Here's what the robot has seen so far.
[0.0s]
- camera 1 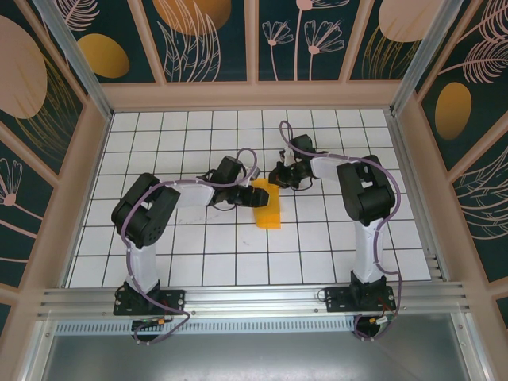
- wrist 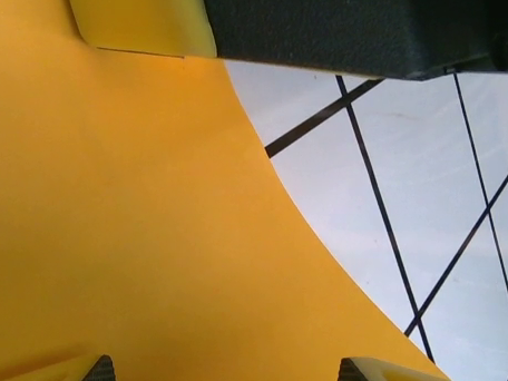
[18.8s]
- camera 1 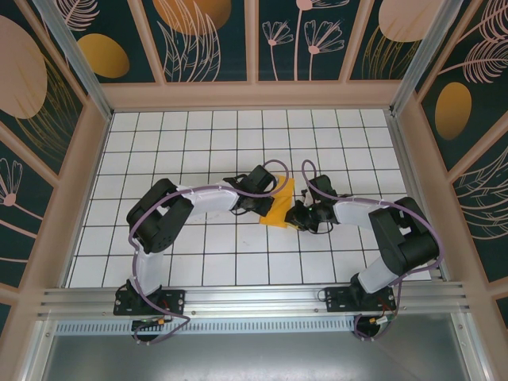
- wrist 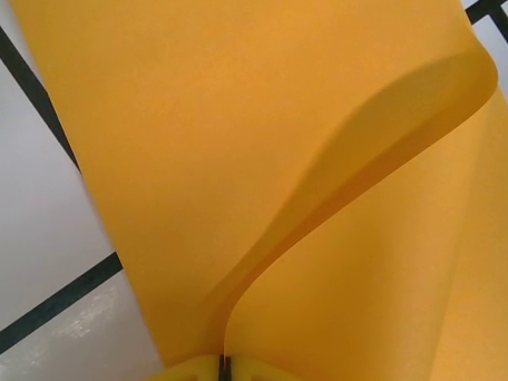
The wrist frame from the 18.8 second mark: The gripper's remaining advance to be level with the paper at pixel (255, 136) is 1 inch.
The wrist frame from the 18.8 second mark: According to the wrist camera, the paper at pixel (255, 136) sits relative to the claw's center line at 2 inches up.
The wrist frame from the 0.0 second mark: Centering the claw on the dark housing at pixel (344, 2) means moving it 1 inch to the right and 3 inches up.
